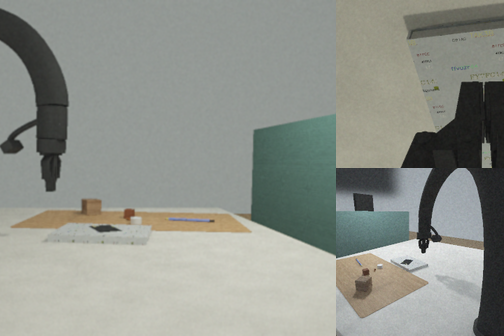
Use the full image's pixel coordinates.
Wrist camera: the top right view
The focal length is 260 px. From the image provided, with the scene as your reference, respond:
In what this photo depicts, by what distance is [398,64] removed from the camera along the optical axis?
0.809 ft

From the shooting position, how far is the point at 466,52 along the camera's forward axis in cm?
20.8

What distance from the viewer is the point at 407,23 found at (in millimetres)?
216

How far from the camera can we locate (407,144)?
1.077 feet
